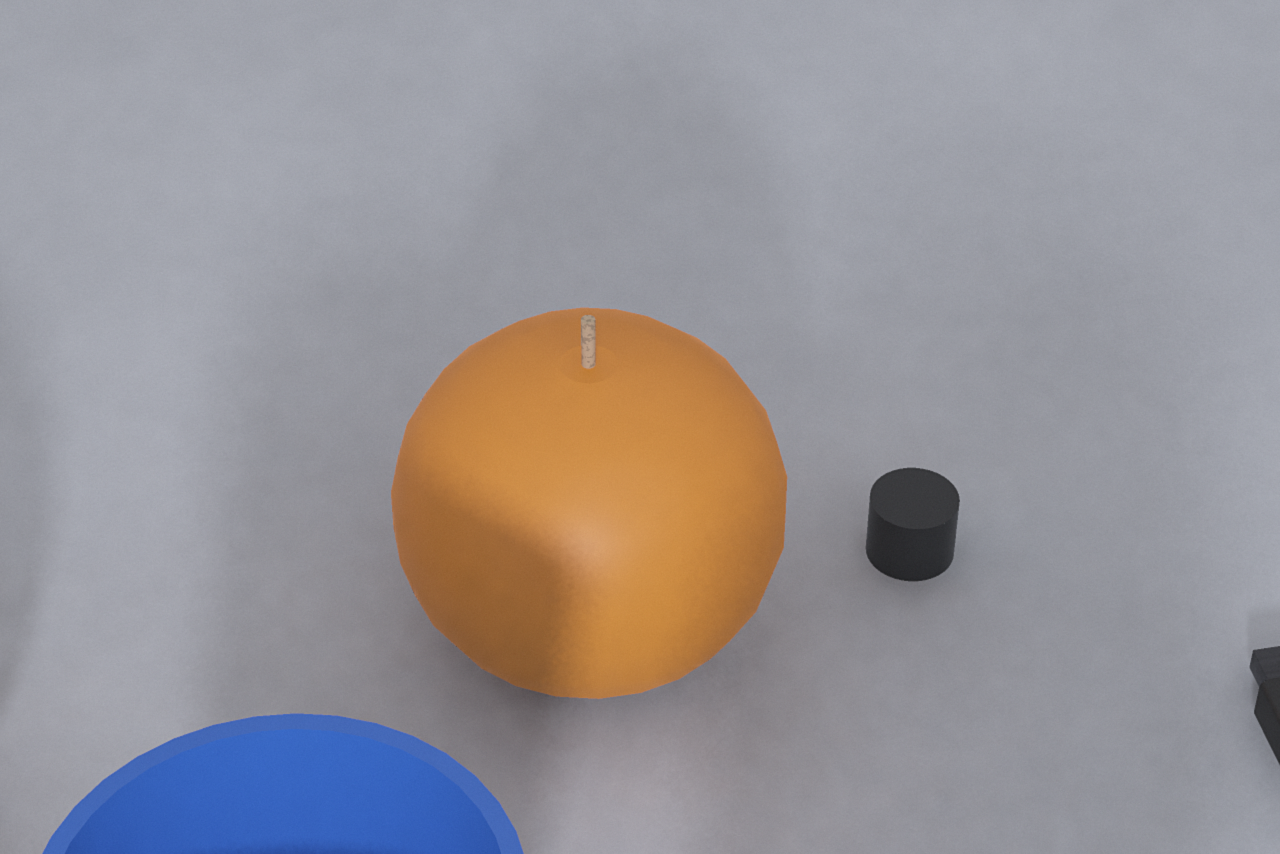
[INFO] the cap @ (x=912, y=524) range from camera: 54.4 centimetres
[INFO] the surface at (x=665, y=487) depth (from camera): 48.7 centimetres
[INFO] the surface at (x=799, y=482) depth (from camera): 57.4 centimetres
